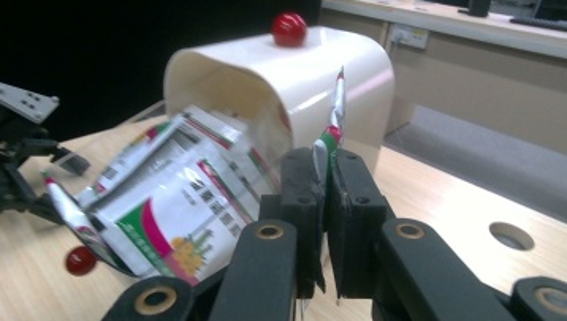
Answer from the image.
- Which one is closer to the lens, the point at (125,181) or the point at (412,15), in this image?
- The point at (125,181), I think.
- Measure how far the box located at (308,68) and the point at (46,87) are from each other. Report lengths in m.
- Best guess: 0.835 m.
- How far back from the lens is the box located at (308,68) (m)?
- The depth is 0.221 m.
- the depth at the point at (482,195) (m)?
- It's roughly 0.479 m from the lens.
